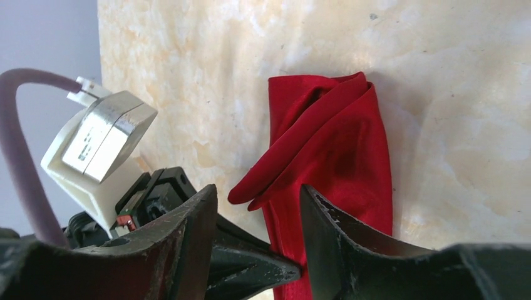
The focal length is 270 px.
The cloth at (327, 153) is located 1.8 inches from the end effector's fingertips.
